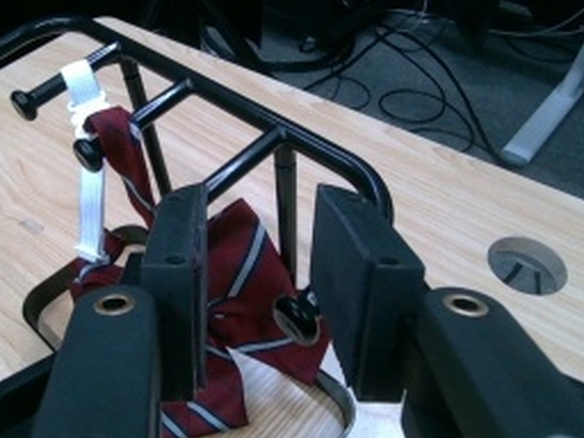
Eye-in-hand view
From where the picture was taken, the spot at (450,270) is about 0.36 m away.
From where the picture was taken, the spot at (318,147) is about 0.16 m away.
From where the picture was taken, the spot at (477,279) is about 0.36 m away.
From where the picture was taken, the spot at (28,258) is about 0.35 m away.
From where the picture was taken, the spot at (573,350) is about 0.33 m away.
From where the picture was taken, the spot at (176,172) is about 0.42 m away.
